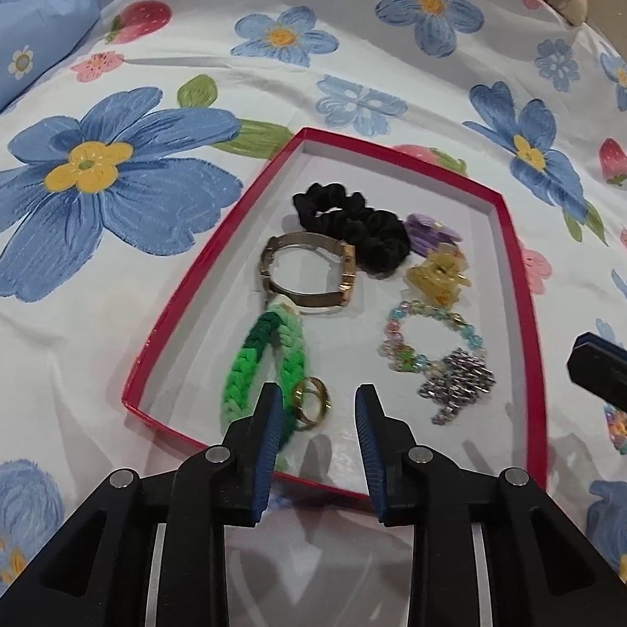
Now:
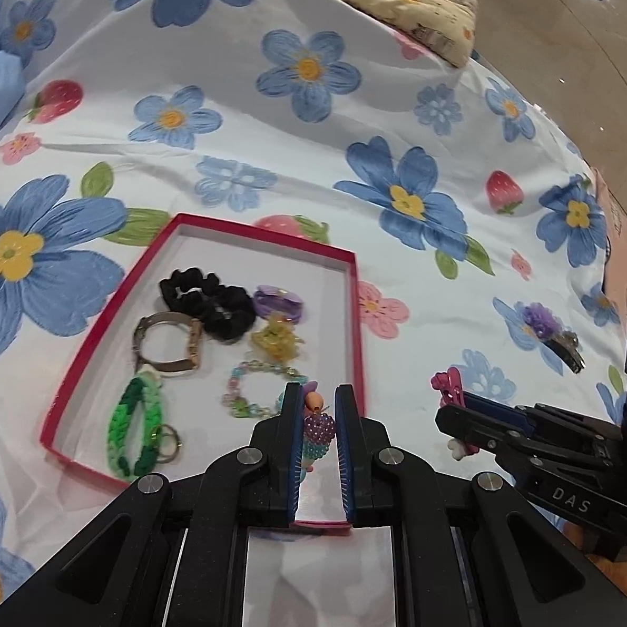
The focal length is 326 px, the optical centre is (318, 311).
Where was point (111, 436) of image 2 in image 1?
[232, 393]
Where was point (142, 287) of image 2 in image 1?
[265, 204]
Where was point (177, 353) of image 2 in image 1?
[317, 284]
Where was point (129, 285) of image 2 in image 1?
[250, 199]
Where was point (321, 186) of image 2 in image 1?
[453, 122]
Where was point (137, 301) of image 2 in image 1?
[259, 219]
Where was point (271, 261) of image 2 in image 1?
[413, 191]
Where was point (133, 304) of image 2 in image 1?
[254, 222]
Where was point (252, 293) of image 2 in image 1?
[403, 221]
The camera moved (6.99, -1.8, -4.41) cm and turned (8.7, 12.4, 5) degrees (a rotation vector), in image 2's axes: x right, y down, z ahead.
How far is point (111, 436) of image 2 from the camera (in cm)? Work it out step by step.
In image 1: (232, 393)
Lens distortion: too large to triangulate
Depth by eye ≈ 17.1 cm
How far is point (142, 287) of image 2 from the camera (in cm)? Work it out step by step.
In image 1: (265, 204)
Lens distortion: too large to triangulate
Depth by eye ≈ 26.8 cm
